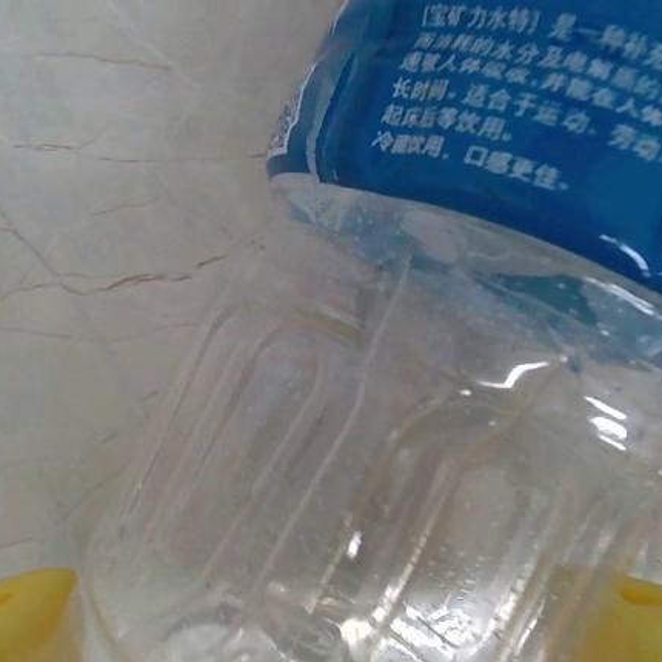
The sideways and vertical offset from the gripper's axis to the blue label at 531,147 is 2.4 cm right and 6.6 cm up.
